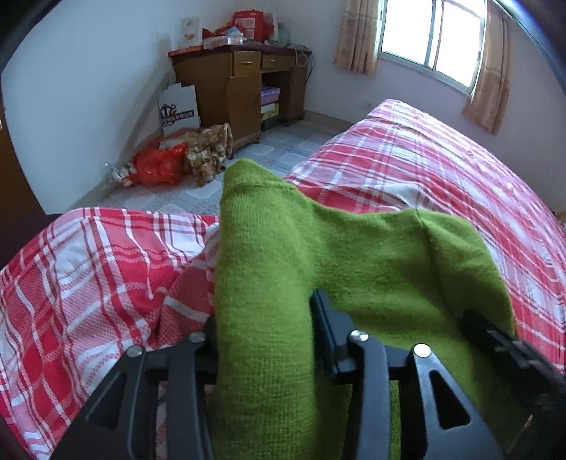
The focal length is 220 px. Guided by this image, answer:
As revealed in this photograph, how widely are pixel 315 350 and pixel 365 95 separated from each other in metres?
2.201

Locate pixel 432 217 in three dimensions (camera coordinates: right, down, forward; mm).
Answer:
(120, -18, 135)

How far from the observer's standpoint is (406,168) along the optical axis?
10.73 inches

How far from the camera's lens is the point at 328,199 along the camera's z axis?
0.699 ft

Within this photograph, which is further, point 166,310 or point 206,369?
point 166,310

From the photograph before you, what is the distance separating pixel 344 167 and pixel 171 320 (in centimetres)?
26.1

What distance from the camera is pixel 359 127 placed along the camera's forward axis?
1.324ft

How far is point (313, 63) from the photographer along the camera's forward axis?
1.557 metres

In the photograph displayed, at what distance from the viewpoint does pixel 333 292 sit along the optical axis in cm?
11.5

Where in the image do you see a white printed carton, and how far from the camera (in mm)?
(177, 110), 1205 mm

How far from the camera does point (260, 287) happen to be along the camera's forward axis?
89 mm

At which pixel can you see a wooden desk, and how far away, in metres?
[234,85], 1.052 metres

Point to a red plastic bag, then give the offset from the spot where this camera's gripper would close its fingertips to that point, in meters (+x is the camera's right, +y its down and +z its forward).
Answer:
[159,165], offset (-0.702, -0.489, 0.979)

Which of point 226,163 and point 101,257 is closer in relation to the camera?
point 101,257

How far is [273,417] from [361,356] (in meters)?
0.039

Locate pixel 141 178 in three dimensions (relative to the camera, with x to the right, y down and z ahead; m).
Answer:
(-0.840, -0.388, 1.116)

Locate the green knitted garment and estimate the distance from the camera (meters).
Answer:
(269,269), 0.097 meters

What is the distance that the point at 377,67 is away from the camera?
1.314 meters

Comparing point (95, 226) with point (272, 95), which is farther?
point (272, 95)

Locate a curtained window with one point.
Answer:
(432, 39)

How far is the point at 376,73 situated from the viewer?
1.366m

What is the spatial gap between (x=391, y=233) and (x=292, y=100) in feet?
6.562
